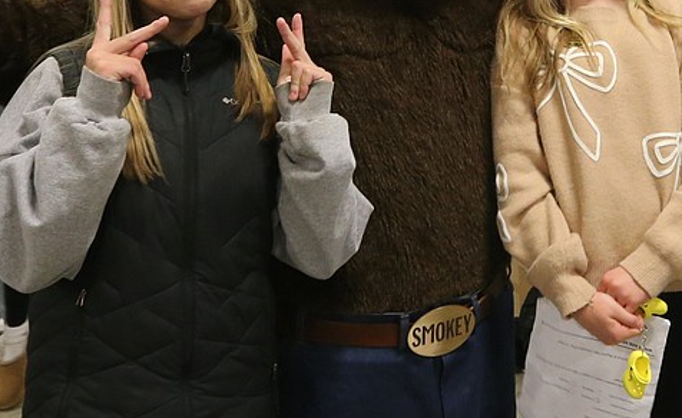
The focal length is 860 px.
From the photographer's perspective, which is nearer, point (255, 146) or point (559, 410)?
point (255, 146)

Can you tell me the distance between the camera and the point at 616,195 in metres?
1.37

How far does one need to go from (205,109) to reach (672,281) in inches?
31.5

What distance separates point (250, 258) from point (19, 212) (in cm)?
31

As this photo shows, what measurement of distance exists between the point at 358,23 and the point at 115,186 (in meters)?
0.43

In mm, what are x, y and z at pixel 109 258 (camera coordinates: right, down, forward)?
(-299, 59, 1154)

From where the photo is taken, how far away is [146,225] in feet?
3.78

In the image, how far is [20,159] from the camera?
3.53 feet

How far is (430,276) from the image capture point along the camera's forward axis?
132 cm

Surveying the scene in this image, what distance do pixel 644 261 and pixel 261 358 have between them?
602 millimetres

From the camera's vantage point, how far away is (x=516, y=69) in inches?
53.3

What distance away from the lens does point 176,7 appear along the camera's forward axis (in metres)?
1.14

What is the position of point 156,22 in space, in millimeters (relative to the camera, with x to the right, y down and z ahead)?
(-234, -239, 1085)

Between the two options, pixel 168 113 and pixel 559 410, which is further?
pixel 559 410

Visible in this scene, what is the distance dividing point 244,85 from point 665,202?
707 mm

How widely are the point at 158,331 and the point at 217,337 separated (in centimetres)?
8

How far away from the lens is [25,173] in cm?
107

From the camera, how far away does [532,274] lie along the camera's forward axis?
53.7 inches

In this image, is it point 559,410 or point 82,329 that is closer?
point 82,329

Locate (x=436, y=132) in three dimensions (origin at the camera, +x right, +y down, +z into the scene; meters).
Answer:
(0.15, -0.12, 1.32)

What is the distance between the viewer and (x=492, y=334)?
1473 mm
